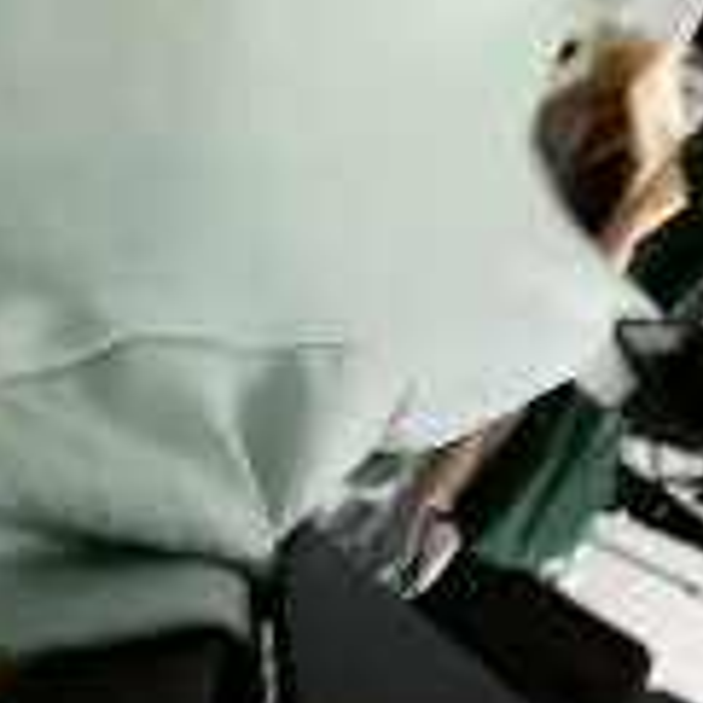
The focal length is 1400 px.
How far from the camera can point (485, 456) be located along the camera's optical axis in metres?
1.014

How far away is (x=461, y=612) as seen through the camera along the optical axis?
2087 mm

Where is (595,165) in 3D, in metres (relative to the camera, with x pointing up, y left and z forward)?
(0.127, -0.165, 0.962)

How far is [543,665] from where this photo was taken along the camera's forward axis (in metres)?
2.023

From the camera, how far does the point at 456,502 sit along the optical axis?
3.359 ft

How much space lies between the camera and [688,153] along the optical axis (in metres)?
1.003

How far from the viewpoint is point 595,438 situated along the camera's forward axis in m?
1.020

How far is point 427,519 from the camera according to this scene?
1.058 m

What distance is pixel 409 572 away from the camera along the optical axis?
1098 mm

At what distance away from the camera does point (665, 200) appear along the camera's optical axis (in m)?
0.947

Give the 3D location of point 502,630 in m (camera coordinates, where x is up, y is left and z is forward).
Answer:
(-0.406, -0.219, 2.053)
